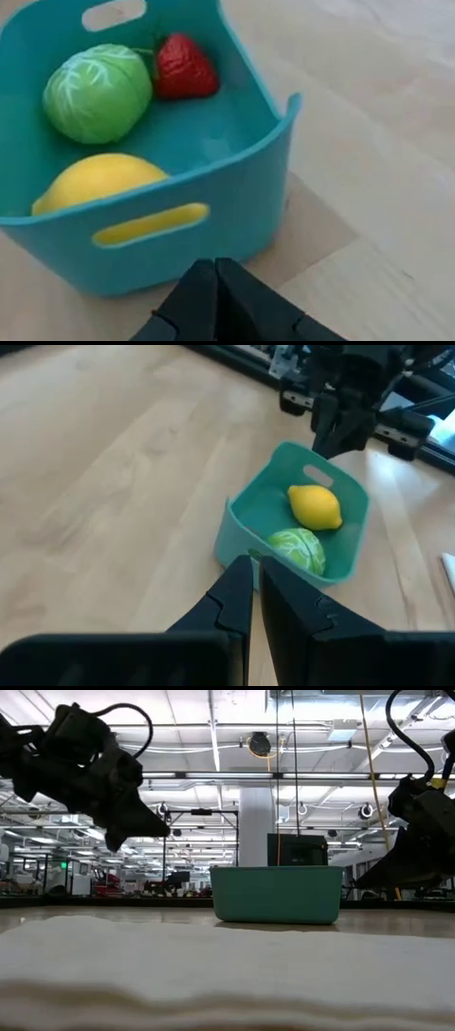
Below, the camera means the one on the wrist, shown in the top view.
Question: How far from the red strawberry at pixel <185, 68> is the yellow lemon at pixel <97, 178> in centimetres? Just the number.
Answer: 9.3

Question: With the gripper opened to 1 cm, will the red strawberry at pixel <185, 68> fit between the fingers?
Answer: no

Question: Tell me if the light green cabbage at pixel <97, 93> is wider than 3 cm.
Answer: yes

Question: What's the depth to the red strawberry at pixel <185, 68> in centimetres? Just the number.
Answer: 21.4

